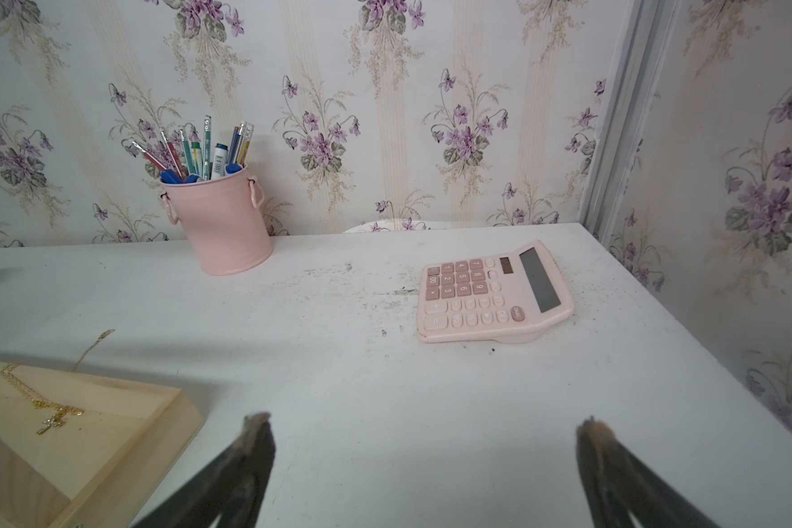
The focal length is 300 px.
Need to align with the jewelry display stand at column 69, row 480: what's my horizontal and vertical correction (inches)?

9.2 inches left; 4.8 inches down

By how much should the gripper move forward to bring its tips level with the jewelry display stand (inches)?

2.2 inches

